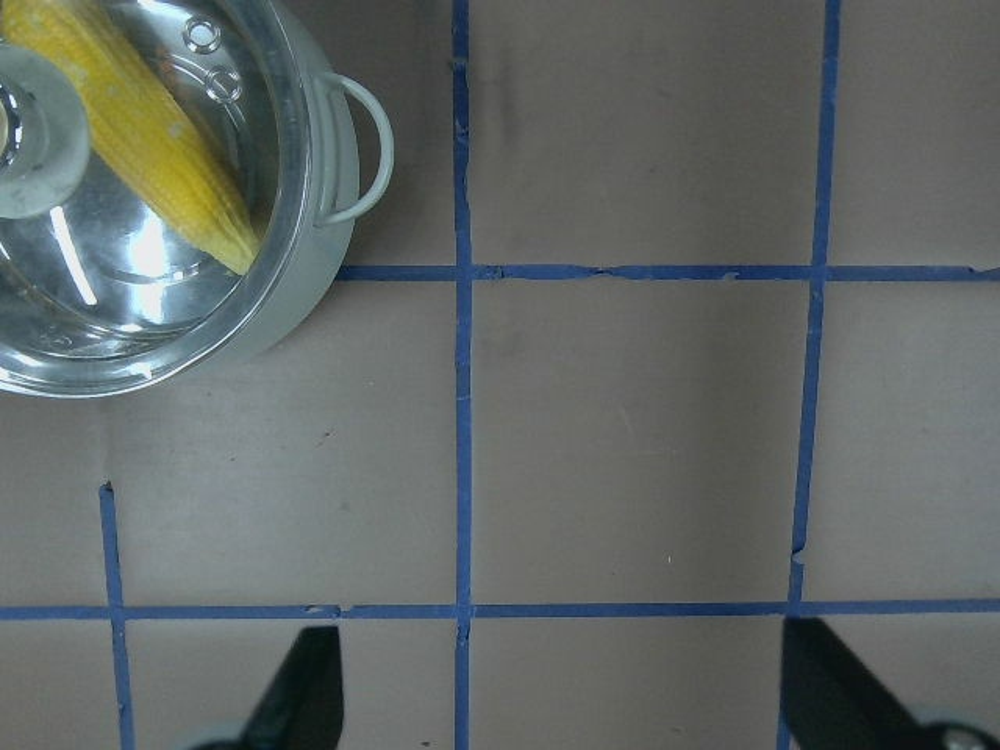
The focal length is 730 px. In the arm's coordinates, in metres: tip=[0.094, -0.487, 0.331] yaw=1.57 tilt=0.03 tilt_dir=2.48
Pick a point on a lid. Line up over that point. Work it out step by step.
Lid: pixel (94, 267)
Where the gripper would land: (513, 416)
Offset right in the picture ≈ -0.248 m
Offset up in the picture ≈ 0.104 m
Picture right, in the arm's axes = (cos(yaw), sin(yaw)) = (cos(1.57), sin(1.57)) = (0.001, 1.000)
Picture up, in the arm's axes = (-sin(yaw), cos(yaw)) = (-1.000, 0.001)
Move = offset right × picture right + offset up × picture up = -0.248 × (0.001, 1.000) + 0.104 × (-1.000, 0.001) = (-0.104, -0.248) m
New position = tip + move = (0.094, -0.487) + (-0.104, -0.248) = (-0.010, -0.735) m
Distance to move = √((-0.104)² + (-0.248)²) = 0.269 m
Lined up before moving (within 0.02 m)? 0.269 ≥ 0.02, so no
